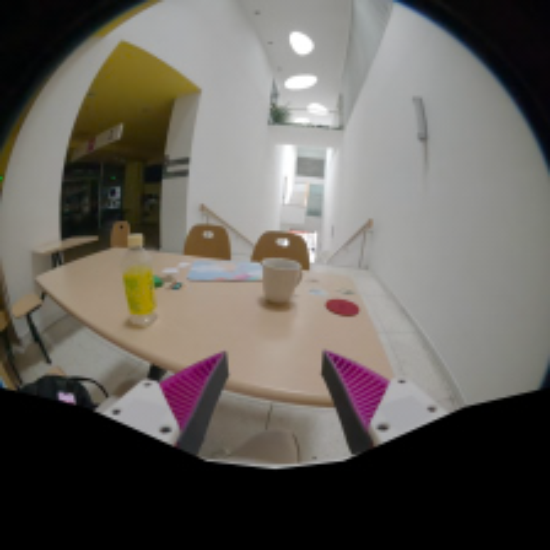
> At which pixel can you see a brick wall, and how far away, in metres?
not in view
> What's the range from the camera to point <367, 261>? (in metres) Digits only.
3.99
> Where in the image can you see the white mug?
<281, 281>
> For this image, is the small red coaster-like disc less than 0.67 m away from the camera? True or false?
true
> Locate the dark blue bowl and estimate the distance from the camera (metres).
dark blue bowl not found
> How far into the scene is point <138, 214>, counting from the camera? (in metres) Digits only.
7.55
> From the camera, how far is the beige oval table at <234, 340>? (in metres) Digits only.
0.36
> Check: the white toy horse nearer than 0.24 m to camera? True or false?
no white toy horse in view
